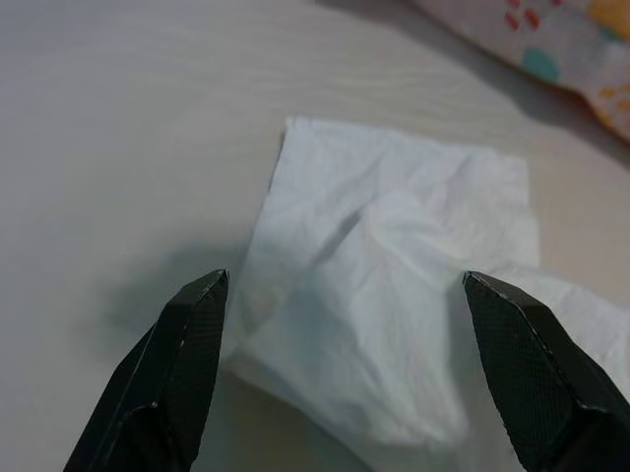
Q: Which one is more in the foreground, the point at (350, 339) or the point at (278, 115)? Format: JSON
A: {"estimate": "point at (350, 339)"}
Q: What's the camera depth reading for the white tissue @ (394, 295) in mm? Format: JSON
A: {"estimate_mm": 105}
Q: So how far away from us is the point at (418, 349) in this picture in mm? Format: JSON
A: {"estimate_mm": 98}
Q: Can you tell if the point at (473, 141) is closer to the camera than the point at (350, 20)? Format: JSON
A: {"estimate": true}
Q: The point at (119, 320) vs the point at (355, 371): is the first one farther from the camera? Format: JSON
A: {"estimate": true}
